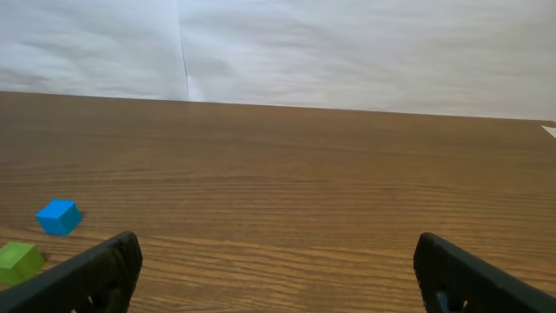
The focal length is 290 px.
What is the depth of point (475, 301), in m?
0.07
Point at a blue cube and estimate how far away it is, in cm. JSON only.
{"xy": [59, 216], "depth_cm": 30.4}
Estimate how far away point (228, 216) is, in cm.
34.6
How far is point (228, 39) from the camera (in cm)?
56.8
